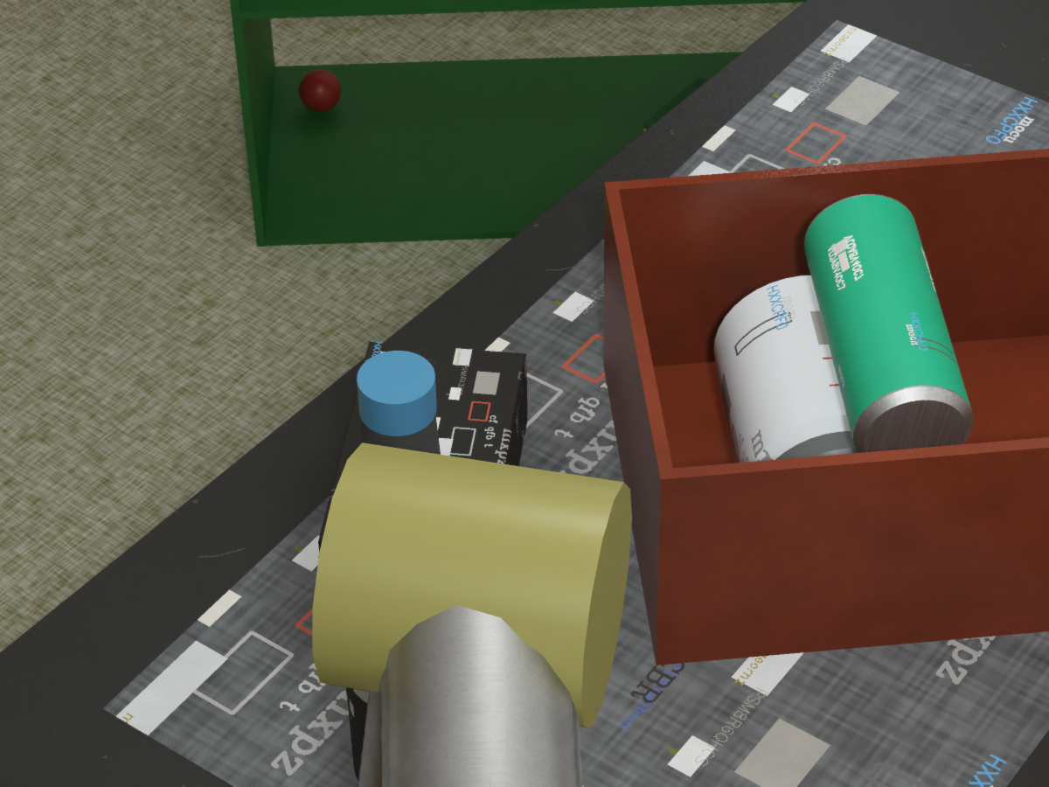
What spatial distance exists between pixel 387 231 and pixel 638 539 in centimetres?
141.7

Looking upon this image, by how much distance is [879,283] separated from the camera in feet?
4.045

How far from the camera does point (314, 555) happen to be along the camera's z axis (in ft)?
4.282

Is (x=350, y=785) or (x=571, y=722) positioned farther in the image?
(x=350, y=785)

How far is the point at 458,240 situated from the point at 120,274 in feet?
1.072

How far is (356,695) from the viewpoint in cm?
115.8

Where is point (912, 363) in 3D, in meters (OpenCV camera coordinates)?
(0.168, -0.013, 1.197)

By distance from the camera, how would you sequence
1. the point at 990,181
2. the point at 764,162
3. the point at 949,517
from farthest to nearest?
the point at 764,162 → the point at 990,181 → the point at 949,517

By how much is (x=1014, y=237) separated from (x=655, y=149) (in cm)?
24.6

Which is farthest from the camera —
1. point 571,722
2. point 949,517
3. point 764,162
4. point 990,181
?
point 764,162

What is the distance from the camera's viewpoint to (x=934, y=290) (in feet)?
4.090

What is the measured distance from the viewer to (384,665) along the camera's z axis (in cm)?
88.4

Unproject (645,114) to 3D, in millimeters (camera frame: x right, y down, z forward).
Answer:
(123, -282, 2799)

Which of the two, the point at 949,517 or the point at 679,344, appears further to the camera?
the point at 679,344

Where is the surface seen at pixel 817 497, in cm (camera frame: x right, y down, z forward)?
(12.6, 4.5, 118.7)

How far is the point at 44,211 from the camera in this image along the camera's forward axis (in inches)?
106.97

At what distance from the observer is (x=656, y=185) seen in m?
1.311

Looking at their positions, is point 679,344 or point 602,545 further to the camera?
point 679,344

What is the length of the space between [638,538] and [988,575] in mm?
164

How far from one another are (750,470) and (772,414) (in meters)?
0.091

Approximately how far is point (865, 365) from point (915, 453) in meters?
0.050

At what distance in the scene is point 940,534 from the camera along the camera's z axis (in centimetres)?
121.1

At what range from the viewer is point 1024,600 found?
1.246 metres
